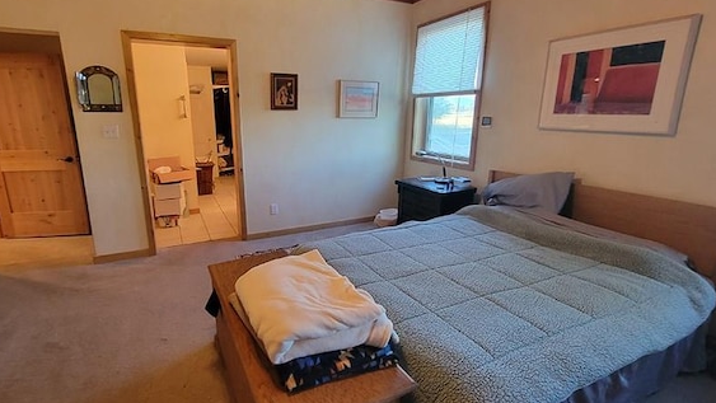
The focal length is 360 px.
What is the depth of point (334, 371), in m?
1.106
